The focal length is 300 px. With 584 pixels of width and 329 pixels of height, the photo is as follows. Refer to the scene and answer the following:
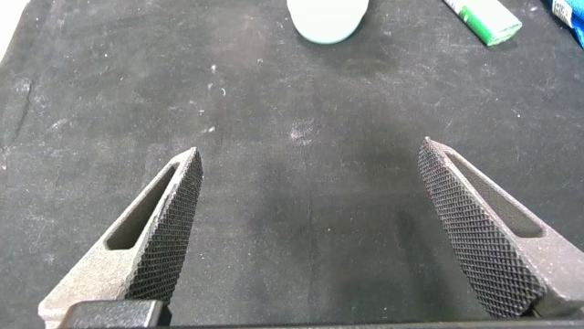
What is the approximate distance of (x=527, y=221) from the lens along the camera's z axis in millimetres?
78

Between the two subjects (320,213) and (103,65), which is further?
(103,65)

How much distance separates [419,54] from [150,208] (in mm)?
271

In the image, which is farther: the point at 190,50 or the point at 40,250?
the point at 190,50

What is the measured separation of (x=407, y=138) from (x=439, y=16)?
151mm

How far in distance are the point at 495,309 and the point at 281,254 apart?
0.14 metres

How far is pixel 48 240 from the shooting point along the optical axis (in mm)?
207

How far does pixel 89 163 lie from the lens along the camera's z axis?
231 millimetres

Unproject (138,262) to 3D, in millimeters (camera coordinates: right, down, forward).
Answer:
(-35, 24, 70)

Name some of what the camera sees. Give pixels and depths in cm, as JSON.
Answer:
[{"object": "green tube", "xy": [483, 18], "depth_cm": 27.0}]

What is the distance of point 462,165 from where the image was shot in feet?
0.32

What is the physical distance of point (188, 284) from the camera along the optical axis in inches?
7.57

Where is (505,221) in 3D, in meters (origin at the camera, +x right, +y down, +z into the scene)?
(0.061, 0.016, 0.080)

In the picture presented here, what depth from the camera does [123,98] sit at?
256mm

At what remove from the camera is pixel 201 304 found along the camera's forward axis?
18.7 centimetres

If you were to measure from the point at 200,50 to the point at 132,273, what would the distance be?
25.2cm

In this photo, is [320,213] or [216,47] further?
[216,47]

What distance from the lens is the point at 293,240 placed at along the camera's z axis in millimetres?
201
